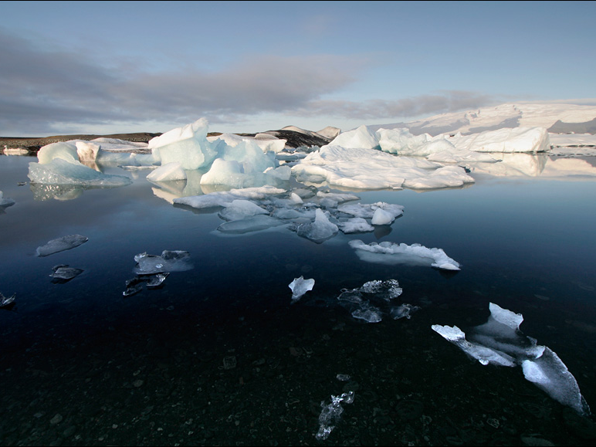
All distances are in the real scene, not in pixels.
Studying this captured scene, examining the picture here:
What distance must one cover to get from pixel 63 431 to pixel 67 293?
1869 millimetres

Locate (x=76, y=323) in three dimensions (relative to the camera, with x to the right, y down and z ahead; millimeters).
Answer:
(-1925, 871, 2742)

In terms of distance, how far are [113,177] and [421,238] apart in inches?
437

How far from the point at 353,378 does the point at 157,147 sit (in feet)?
46.6

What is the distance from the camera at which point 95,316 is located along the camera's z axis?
284 centimetres

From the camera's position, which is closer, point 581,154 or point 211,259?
point 211,259

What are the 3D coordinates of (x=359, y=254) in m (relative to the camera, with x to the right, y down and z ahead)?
(0.85, 0.42, 4.23)

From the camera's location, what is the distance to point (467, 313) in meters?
2.80

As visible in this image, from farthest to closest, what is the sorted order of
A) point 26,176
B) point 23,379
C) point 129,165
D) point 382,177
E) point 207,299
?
point 129,165 → point 26,176 → point 382,177 → point 207,299 → point 23,379

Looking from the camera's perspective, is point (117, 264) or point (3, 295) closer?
point (3, 295)

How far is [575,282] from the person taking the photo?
3404 millimetres

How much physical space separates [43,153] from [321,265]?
1494 centimetres

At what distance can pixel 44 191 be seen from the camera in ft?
32.3

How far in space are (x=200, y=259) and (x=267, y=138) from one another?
45780mm

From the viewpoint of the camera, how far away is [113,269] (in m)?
3.84

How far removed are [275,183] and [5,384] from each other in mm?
9877

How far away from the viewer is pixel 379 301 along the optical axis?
3.03m

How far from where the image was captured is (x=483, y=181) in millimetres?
12121

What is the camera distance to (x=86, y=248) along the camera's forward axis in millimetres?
4559

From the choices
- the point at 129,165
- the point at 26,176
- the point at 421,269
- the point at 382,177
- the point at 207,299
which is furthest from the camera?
the point at 129,165

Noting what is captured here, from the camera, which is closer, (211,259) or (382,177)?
(211,259)

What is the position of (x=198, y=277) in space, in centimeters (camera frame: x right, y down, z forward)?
(-114, 62, 360)

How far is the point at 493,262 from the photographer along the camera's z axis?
3.95 metres
